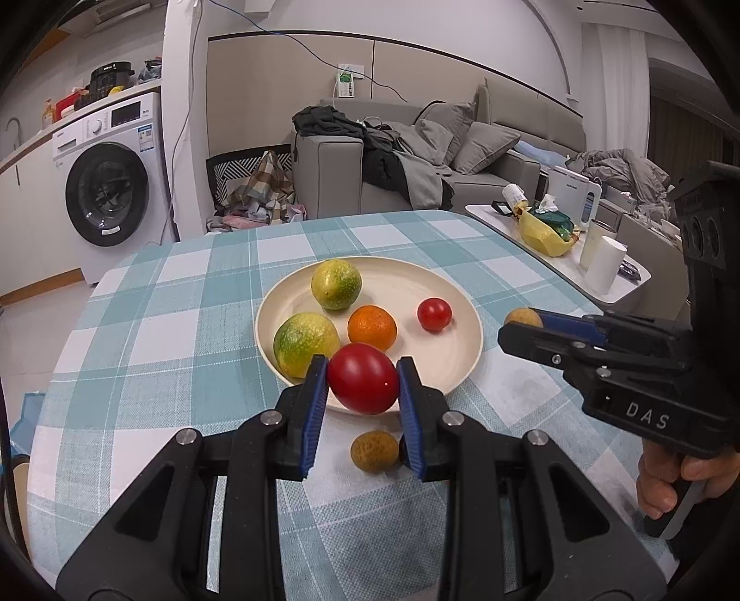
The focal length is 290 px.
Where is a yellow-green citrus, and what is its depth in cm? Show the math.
Location: (336, 283)
Endpoints: (336, 258), (336, 312)
Size in the image = 312 - 258 = 54 px
Physical size: about 4.9 cm
Distance = focal length * physical size / size in the image = 290 * 4.9 / 54 = 26.3 cm
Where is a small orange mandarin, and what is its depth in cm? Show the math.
Location: (373, 327)
Endpoints: (348, 319), (397, 334)
Size in the image = sqrt((397 - 348)^2 + (334 - 319)^2) = 51 px
Physical size: about 4.1 cm
Distance = focal length * physical size / size in the image = 290 * 4.1 / 51 = 23.3 cm
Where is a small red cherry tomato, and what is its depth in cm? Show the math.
Location: (434, 315)
Endpoints: (421, 302), (446, 327)
Size in the image = sqrt((446 - 421)^2 + (327 - 302)^2) = 35 px
Physical size: about 3.2 cm
Distance = focal length * physical size / size in the image = 290 * 3.2 / 35 = 26.5 cm
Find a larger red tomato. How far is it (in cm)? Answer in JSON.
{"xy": [363, 378], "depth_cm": 10.4}
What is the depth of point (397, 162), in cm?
109.6
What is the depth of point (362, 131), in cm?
101.6
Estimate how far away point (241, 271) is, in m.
0.339
